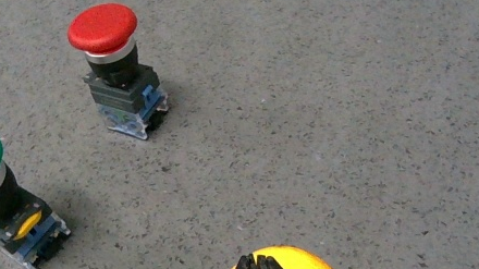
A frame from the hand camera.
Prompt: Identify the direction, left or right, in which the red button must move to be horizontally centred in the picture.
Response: Right.

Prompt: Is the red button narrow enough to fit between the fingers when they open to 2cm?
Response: No.

